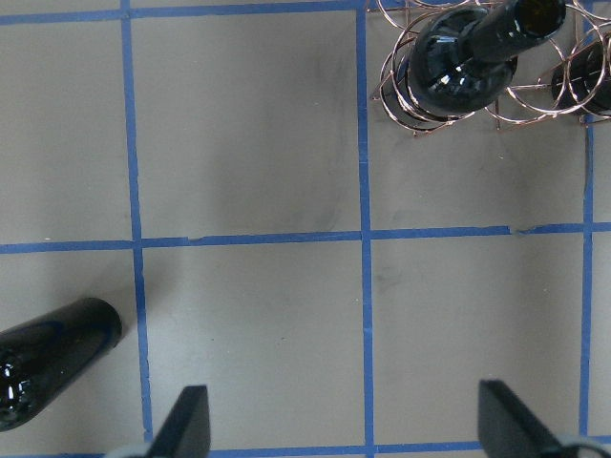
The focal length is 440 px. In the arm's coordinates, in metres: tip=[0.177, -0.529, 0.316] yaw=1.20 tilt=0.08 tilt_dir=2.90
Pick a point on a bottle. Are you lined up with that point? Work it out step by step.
Bottle: at (48, 350)
Where the gripper would land: (323, 278)
Gap right in the image ~ -0.223 m
Gap up in the image ~ -0.039 m
Image right, in the arm's axes = (cos(yaw), sin(yaw)) = (cos(1.20), sin(1.20)) = (0.362, 0.932)
Image up, in the arm's axes = (-sin(yaw), cos(yaw)) = (-0.932, 0.362)
Move = gap right * image right + gap up * image up = -0.223 * (0.362, 0.932) + (-0.039) * (-0.932, 0.362) = (-0.044, -0.222) m
New position = tip + move = (0.177, -0.529) + (-0.044, -0.222) = (0.133, -0.751) m
Length of the move = sqrt((-0.044)**2 + (-0.222)**2) = 0.226 m
Lined up (within 0.02 m)? 0.226 >= 0.02, so no
